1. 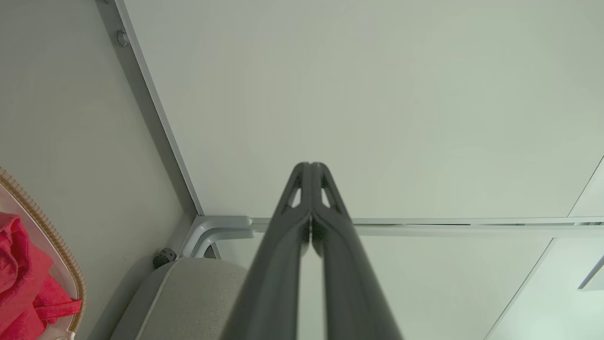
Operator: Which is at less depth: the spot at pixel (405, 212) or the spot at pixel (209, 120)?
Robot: the spot at pixel (209, 120)
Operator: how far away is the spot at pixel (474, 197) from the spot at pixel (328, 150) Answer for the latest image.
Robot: 443 mm
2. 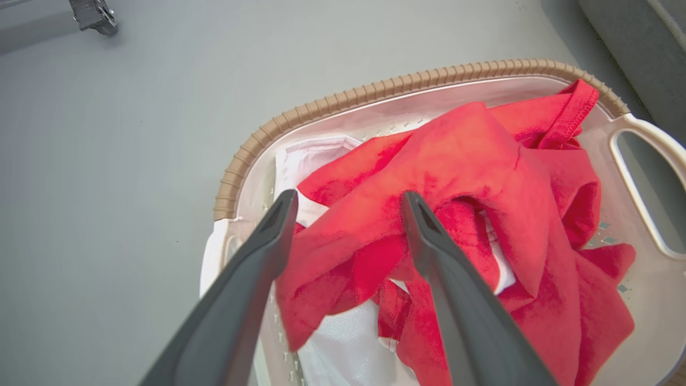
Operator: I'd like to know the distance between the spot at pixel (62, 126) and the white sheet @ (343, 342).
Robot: 420 mm
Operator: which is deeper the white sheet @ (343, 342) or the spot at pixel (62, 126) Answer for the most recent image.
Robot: the spot at pixel (62, 126)
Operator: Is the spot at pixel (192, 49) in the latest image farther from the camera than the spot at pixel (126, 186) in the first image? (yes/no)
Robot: no
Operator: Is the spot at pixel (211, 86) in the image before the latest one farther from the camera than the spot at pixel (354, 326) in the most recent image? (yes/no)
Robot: yes
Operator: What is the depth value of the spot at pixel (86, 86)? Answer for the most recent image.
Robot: 326 mm
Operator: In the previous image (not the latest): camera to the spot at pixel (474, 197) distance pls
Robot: 801 mm
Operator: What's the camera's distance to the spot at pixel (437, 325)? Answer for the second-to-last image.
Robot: 1270 mm
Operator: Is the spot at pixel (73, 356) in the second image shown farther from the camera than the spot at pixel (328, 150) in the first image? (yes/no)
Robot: no
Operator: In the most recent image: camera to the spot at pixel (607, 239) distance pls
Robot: 208 mm
